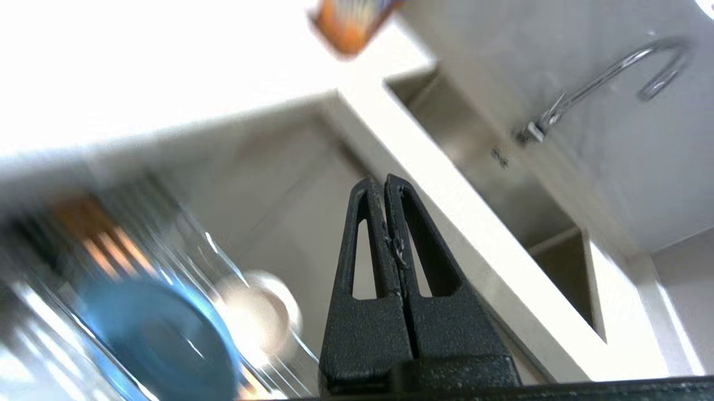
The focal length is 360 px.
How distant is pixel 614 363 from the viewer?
1.577 feet

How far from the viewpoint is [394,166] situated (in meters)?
0.444

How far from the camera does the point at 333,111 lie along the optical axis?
0.454m

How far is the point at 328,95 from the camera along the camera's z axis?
439 millimetres

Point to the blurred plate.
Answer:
(157, 340)
